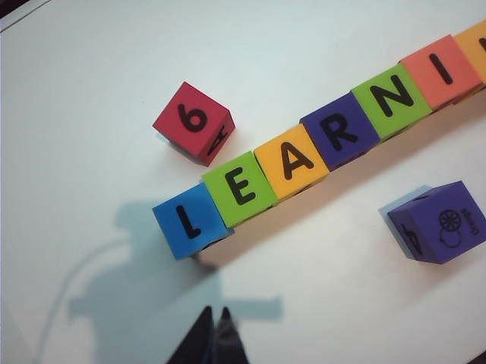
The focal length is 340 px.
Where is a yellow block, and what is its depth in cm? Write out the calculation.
Pixel: (291, 162)
Edges: (276, 137), (305, 187)
Span in the image = sqrt((305 - 276)^2 + (187 - 137)^2) = 58 px
True span ≈ 5.0 cm
Depth = focal length * true span / span in the image = 340 * 5.0 / 58 = 29.3 cm
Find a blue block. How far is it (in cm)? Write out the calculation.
Pixel: (190, 220)
Edges: (178, 194), (205, 246)
Span in the image = sqrt((205 - 178)^2 + (246 - 194)^2) = 59 px
True span ≈ 5.0 cm
Depth = focal length * true span / span in the image = 340 * 5.0 / 59 = 28.8 cm
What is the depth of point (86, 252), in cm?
35.0
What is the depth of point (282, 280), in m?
0.331
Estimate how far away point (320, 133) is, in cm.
29.4
